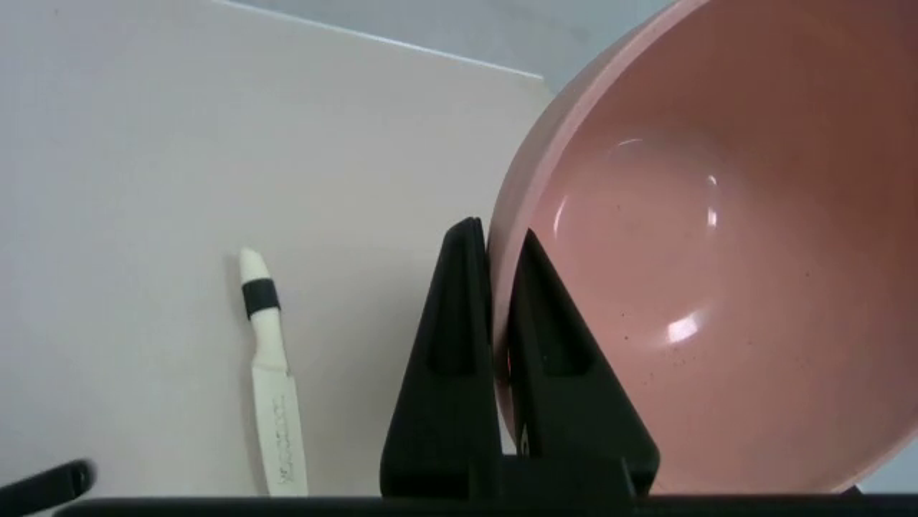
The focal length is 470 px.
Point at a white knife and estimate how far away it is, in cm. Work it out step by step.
Pixel: (273, 379)
Edge pixels: (253, 375), (287, 370)
Span in the image = sqrt((287 - 253)^2 + (375 - 370)^2) = 34 px
Actual span: about 2.1 cm
Distance = focal length * actual span / span in the image = 470 * 2.1 / 34 = 29.0 cm
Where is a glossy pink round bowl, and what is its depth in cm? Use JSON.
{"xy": [709, 187], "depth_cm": 15.3}
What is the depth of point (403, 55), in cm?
71.3
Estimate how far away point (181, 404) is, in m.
0.271
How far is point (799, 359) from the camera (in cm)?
14.8
